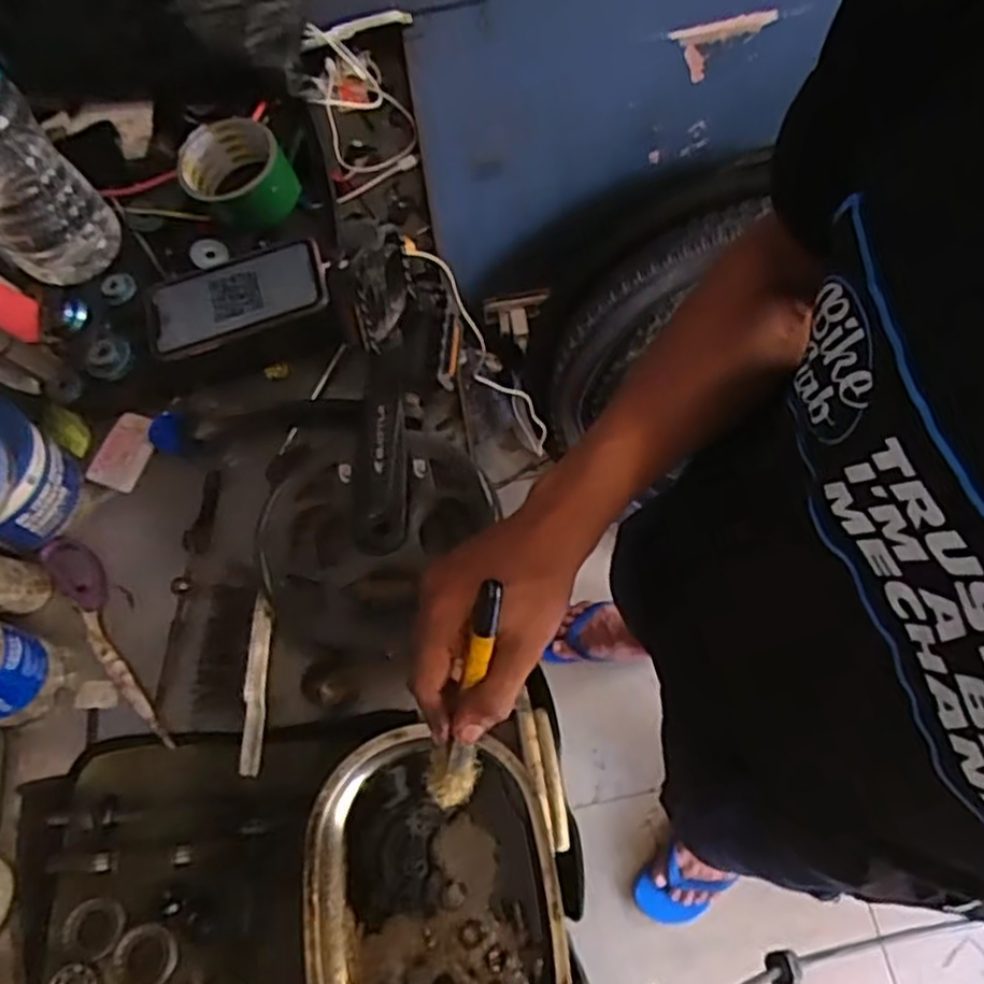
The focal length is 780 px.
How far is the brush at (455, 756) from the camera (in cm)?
45.4
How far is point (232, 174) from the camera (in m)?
0.64
